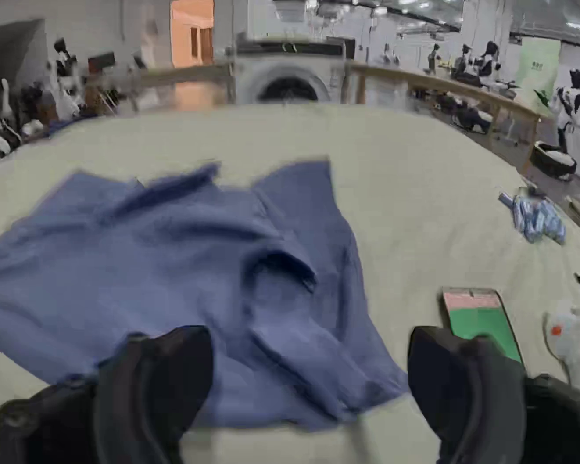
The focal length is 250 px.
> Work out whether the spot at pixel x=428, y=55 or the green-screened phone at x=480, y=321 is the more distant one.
Comparing the green-screened phone at x=480, y=321 and the spot at pixel x=428, y=55, the more distant object is the spot at pixel x=428, y=55.
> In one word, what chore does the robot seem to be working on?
Folding
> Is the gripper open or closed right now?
It's open
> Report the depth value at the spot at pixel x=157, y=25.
Looking through the camera, the spot at pixel x=157, y=25 is about 4.154 metres away.
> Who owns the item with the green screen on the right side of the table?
The photo doesn't show who owns it, so I can't tell.
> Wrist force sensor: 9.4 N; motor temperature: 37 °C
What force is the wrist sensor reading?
The wrist force sensor reads 9.4 N.
